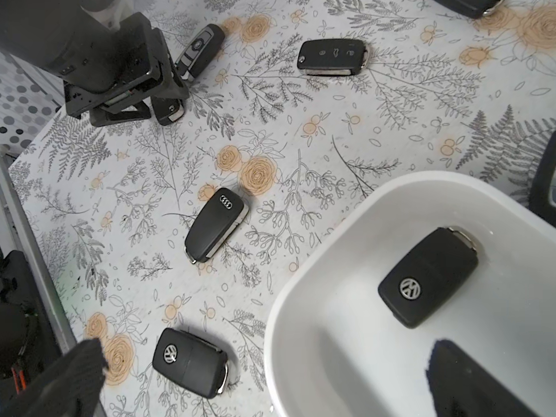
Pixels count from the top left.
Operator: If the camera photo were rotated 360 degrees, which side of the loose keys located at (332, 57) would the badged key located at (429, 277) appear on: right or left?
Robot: Right.
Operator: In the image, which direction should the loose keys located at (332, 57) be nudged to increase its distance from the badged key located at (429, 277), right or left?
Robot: Left.
